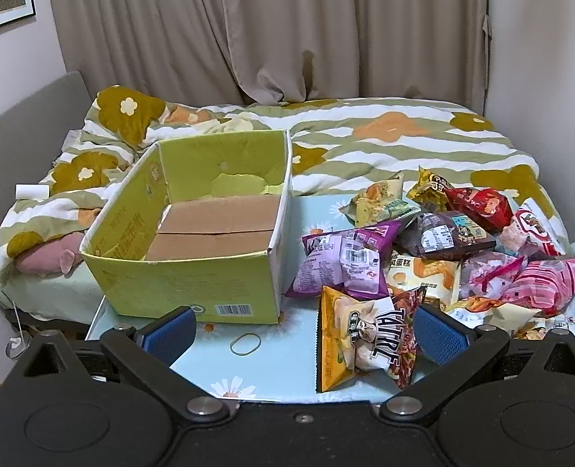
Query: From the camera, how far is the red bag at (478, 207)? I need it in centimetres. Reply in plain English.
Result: Looks like 42.9 cm.
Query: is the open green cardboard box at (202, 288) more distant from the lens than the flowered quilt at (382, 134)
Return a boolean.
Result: false
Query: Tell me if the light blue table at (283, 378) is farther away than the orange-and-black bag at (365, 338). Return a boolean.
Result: true
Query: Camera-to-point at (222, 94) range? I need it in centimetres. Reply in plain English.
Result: I'd say 157.0 cm.
